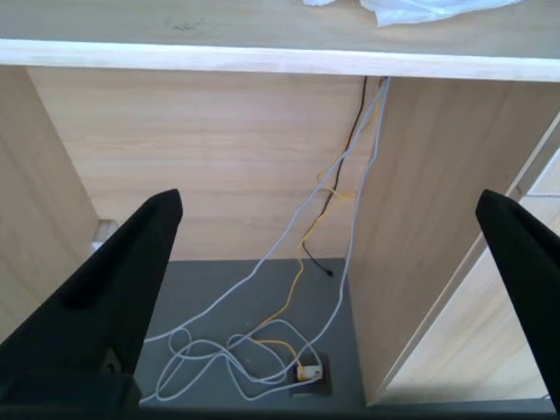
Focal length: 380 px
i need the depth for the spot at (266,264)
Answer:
1.31 m.
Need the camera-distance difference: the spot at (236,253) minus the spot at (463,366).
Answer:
0.55 m.
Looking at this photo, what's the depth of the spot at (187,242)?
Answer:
1.26 m.
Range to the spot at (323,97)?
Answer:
0.88 m.
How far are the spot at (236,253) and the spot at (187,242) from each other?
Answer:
0.16 m.
